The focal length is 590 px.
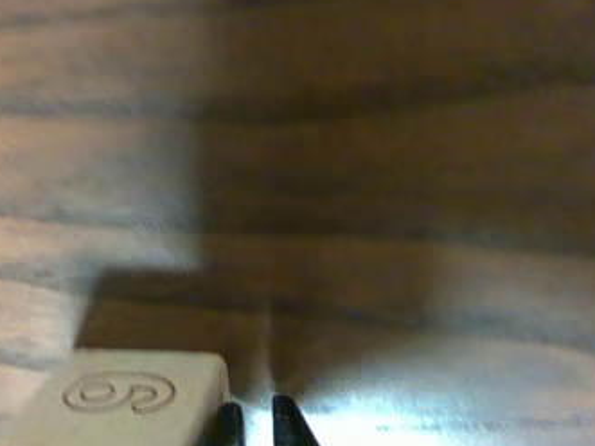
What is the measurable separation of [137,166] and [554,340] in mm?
72

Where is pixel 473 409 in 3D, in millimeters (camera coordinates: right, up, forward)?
(29, -31, 100)

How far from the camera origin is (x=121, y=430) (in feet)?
0.265

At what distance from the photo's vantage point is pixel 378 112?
0.089 meters

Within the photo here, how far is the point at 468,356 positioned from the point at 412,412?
0.014m

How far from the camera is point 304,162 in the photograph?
92mm

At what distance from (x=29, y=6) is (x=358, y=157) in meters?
0.057

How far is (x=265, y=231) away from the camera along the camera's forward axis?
95 mm

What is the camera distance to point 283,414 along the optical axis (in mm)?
86

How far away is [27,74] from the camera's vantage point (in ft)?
0.302

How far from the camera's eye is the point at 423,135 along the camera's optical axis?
8.9 cm

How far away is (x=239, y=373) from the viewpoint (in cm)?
10.2

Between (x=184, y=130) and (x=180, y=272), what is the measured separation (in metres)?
0.024

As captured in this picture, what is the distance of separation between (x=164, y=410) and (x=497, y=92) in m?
0.067

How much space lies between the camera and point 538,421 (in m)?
0.099

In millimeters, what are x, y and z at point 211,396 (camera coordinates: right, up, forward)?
(-14, -28, 91)

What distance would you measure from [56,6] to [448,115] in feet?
0.205

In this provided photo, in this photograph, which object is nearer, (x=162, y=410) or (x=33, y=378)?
(x=162, y=410)

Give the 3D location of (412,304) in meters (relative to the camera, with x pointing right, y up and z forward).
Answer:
(0.018, -0.013, 0.096)
